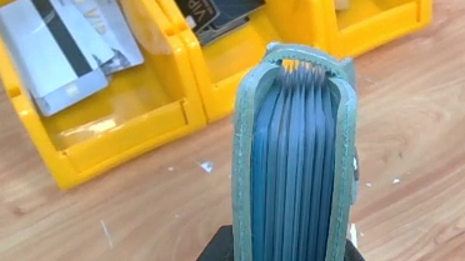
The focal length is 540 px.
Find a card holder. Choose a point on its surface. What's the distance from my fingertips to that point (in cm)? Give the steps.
Where the fingertips would meet: at (294, 246), depth: about 14.9 cm
Card holder: at (296, 98), depth: about 10.0 cm
Ahead = object depth - fingertip depth = 10.0 - 14.9 = -4.9 cm
Right of the fingertips: about 0.1 cm
Down from the fingertips: about -3.3 cm
Straight-line distance = sqrt(ahead^2 + right^2 + down^2) = sqrt((-4.9)^2 + 0.1^2 + (-3.3)^2) = 5.9 cm
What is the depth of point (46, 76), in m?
0.41
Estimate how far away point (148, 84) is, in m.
0.45
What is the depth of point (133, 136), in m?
0.40
